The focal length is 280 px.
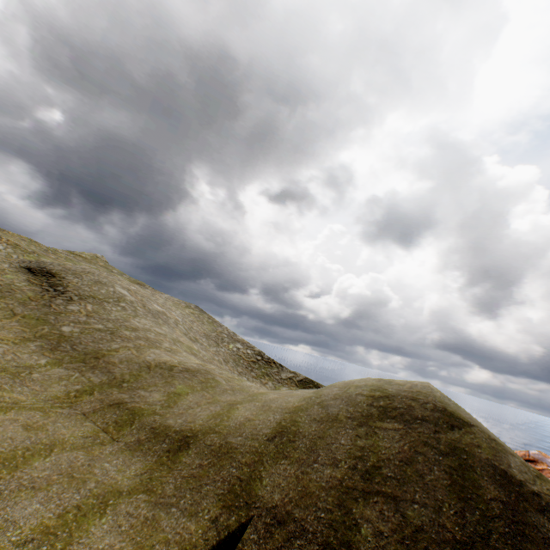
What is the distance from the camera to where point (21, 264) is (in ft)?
88.1

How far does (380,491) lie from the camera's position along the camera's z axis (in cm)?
835

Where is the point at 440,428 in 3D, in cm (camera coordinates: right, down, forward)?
(636, 590, 1058)

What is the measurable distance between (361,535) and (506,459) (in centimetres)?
658

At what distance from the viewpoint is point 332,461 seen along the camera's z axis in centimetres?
938

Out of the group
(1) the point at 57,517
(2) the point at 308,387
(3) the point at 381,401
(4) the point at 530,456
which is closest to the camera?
(1) the point at 57,517

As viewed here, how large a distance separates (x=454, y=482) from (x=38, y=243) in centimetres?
5324

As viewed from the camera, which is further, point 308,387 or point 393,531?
point 308,387

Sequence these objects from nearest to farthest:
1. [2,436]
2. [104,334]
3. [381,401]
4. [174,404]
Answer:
[2,436] → [381,401] → [174,404] → [104,334]

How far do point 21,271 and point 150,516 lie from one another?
2693 cm

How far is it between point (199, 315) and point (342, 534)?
39.1m

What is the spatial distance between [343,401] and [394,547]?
5.52m

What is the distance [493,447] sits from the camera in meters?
10.2

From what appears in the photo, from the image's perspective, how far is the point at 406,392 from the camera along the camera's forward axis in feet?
42.3

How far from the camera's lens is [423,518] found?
301 inches

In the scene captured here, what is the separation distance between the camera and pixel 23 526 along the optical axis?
21.2ft

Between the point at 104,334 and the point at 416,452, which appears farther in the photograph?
the point at 104,334

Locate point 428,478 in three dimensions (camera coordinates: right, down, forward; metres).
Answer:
(4.85, 6.43, 8.70)

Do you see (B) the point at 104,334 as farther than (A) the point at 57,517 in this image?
Yes

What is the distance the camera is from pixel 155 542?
6.87m

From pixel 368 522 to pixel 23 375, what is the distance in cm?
1494

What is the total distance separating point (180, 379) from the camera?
50.9 ft

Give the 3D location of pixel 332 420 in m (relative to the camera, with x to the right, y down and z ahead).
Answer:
(2.34, 5.97, 11.27)
